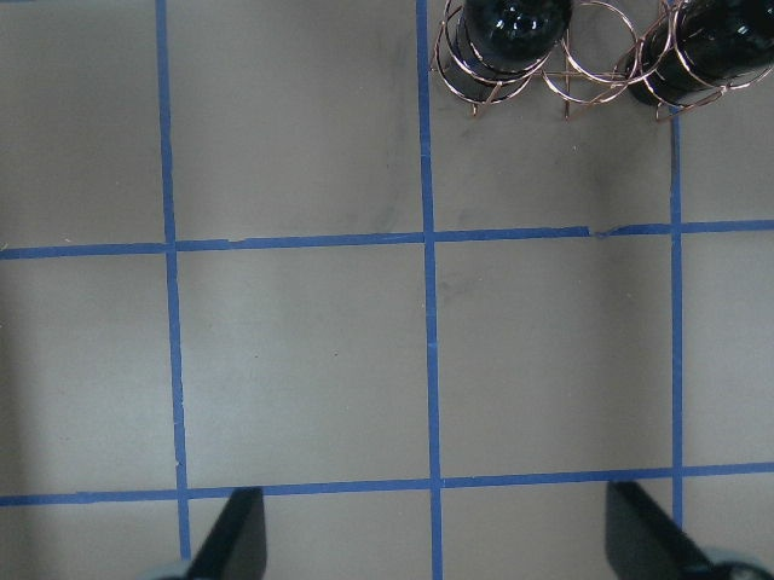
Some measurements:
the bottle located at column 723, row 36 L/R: right
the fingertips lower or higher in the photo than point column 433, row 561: higher
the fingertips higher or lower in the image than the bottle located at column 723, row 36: lower
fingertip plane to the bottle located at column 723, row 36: 24 cm
